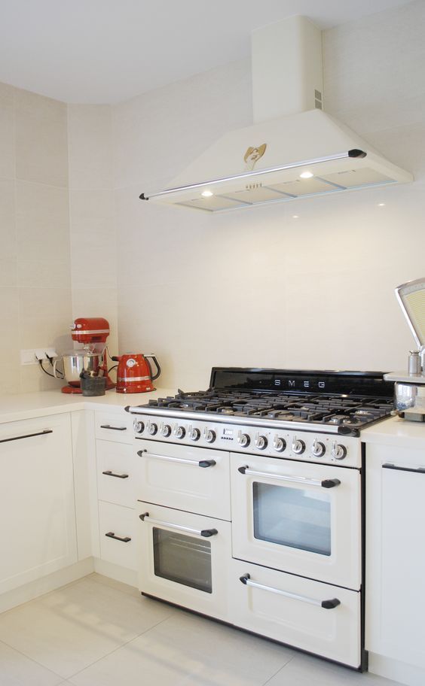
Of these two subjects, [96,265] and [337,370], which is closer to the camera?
[337,370]

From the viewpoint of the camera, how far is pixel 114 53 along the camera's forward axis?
2.76 metres

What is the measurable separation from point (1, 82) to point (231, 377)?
198cm

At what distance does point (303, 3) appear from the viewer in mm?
2344

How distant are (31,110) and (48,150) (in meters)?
0.22

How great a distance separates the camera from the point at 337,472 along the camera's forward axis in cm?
191

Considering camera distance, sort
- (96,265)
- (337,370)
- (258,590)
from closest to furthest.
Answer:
(258,590), (337,370), (96,265)

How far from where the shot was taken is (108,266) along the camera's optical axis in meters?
3.44

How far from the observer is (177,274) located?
3.15 m

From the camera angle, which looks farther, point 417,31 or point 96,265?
point 96,265

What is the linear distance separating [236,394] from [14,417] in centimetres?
99

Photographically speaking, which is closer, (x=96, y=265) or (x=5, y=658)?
(x=5, y=658)

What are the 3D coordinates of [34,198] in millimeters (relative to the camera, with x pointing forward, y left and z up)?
(3227, 995, 810)

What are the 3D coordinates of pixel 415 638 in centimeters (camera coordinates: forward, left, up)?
(182, -64, -93)

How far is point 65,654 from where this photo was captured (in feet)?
7.09

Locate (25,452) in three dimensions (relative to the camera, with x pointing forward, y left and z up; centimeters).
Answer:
(253, 82, -48)

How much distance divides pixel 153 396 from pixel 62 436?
49 cm

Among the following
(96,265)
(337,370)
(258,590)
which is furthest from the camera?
(96,265)

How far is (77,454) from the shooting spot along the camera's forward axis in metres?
2.75

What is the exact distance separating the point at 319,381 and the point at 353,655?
1091mm

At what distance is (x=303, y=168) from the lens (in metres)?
2.07

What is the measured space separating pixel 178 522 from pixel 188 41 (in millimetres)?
2149

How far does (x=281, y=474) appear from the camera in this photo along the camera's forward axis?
205 centimetres
